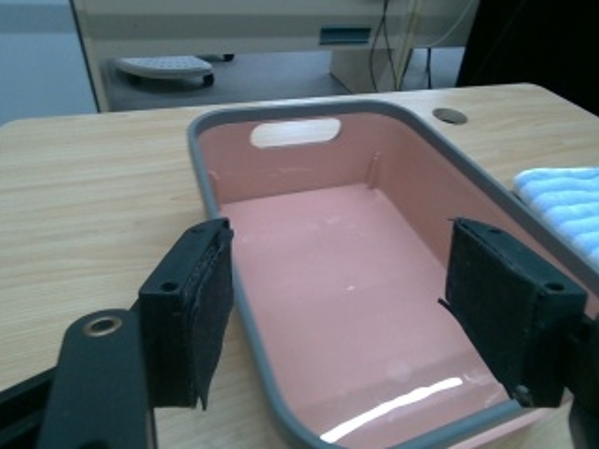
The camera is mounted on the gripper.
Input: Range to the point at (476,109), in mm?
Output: Looks like 590 mm.
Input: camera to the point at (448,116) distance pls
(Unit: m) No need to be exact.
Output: About 0.56 m.
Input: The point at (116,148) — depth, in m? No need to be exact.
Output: 0.42 m or so.
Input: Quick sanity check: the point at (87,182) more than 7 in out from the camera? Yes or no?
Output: yes
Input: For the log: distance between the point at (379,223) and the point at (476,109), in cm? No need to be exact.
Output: Around 34 cm, point to point.
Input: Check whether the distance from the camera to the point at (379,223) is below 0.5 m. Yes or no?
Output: yes
